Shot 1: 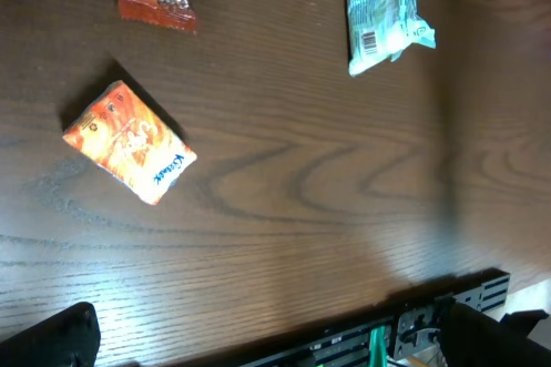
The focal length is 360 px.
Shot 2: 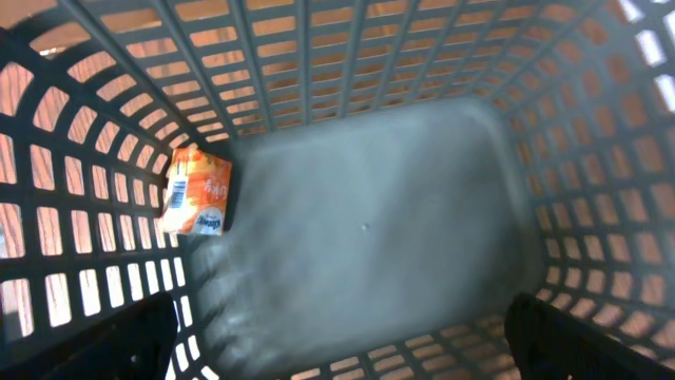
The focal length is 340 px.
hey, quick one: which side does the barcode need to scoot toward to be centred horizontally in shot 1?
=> left
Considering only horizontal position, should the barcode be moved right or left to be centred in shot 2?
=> right
